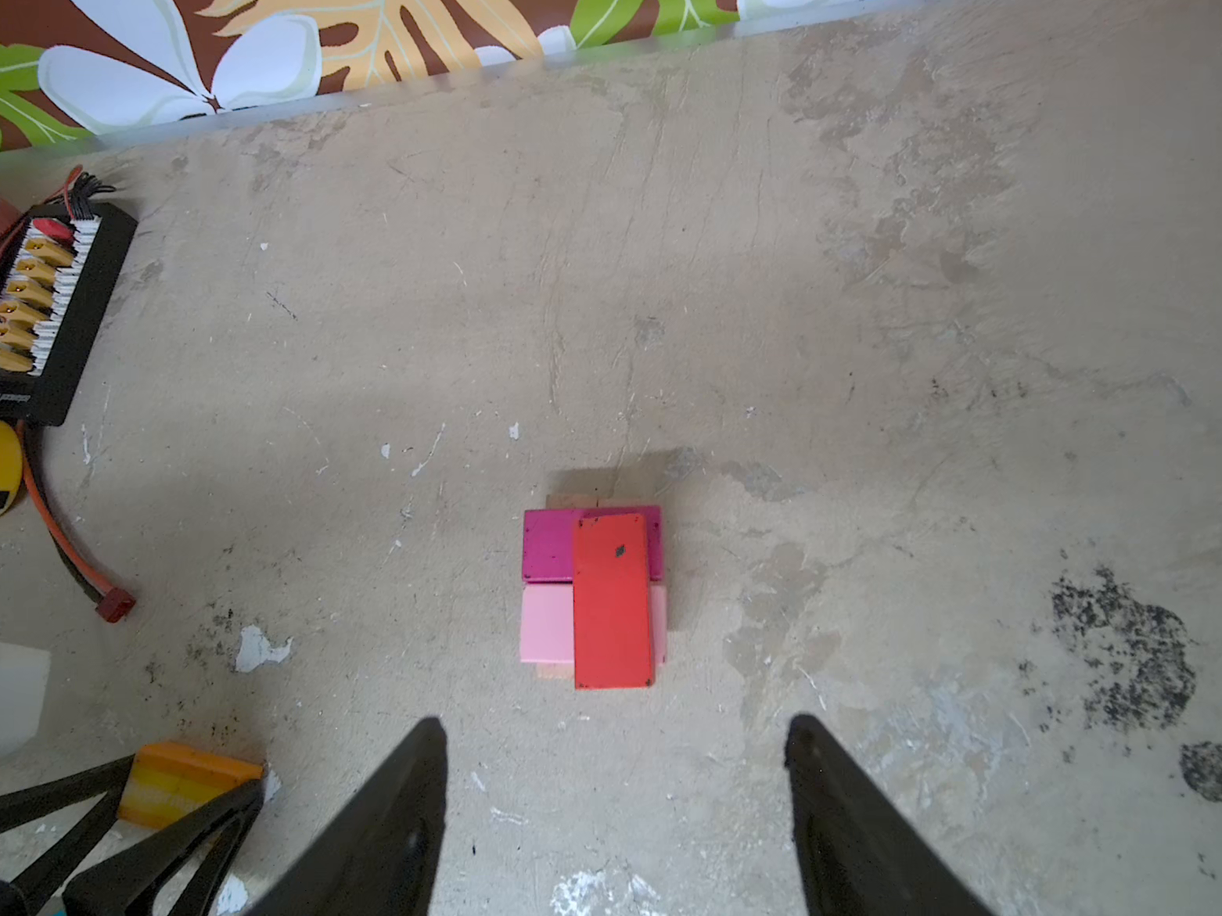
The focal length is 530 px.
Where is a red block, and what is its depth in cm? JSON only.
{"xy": [612, 614], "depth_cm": 20.1}
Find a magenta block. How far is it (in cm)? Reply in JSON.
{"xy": [549, 522], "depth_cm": 22.9}
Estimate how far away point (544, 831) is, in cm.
22.4
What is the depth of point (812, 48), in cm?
31.2
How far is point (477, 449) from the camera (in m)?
0.275
